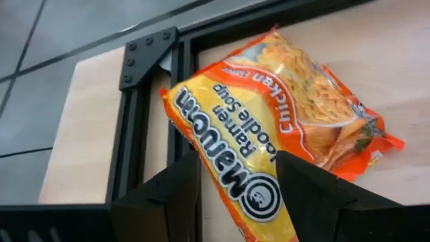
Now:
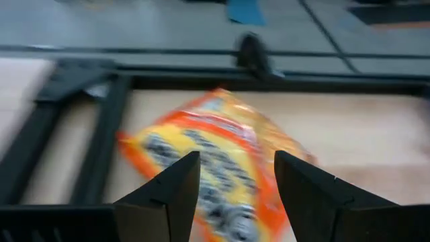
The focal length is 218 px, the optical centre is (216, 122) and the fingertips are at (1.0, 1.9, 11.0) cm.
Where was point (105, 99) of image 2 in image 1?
[171, 71]
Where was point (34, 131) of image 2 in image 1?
[130, 116]
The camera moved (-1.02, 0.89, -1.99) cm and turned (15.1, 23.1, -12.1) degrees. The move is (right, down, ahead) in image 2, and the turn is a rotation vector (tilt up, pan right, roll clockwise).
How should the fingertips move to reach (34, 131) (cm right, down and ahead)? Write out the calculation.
Match in image 1: (130, 116)
Lens distortion: small
Corrected for the turn = (130, 116) rotated by (-15.1, -23.1, 12.1) degrees = (-5, 146)
Disparity in x = -5 - 34 = -39 px
Pixels from centre = -5 - 216 = -221 px
Depth = (focal length * move right - pixels from centre * move ahead) / disparity = (218 * (-1.02) - (-221) * (-1.99)) / (-39) = (-222.36 - 439.79) / (-39) = -662.15 / (-39) = 17.0 cm
Right of the camera: about -14.4 cm
Down from the camera: about 0.7 cm
Offset = (right, down, depth) - fingertips = (-14.4, 0.7, 17.0) - (1.0, 1.9, 11.0) = (-15.4, -1.2, 6.0) cm
Is that point where the fingertips would close? no
